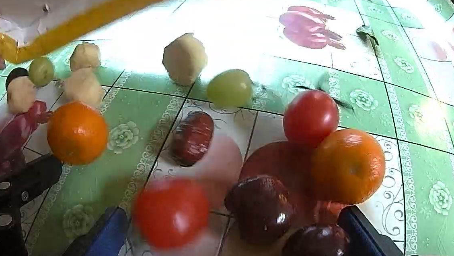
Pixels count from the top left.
With depth measured from the camera, does `depth(the green tomato near (230, 88)) > depth(the red tomato near (172, 209))` hold?
Options: yes | no
yes
Which direction should the green tomato near (230, 88) be pushed, toward the camera or away from the camera, so it ends up the same distance from the lens as the red tomato near (172, 209)?
Options: toward the camera | away from the camera
toward the camera
In standard image coordinates, where y grows downward, which of the red tomato near (172, 209) or the green tomato near (230, 88) has the smaller y value?
Options: the red tomato | the green tomato
the green tomato
